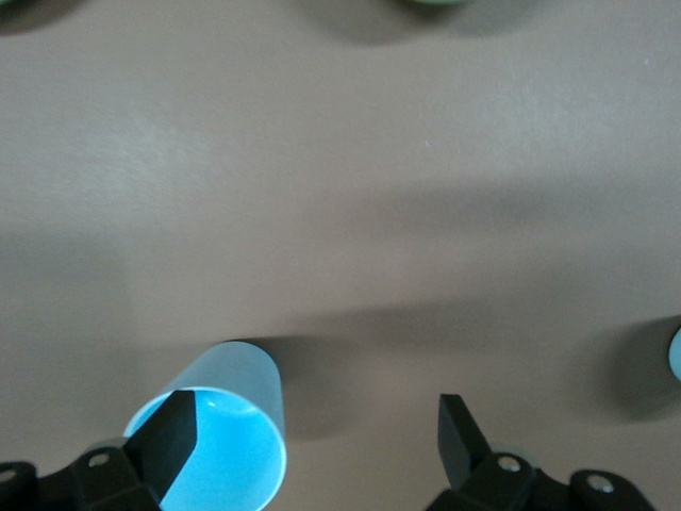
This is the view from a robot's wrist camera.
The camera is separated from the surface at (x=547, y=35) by 24.4 cm.
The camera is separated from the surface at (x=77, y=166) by 24.4 cm.
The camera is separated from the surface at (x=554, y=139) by 25.6 cm.
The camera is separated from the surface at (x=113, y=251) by 25.4 cm.
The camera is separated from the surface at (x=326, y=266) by 26.4 cm.
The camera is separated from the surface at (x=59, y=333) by 26.2 cm.
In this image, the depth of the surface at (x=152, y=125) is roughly 24.2 cm.
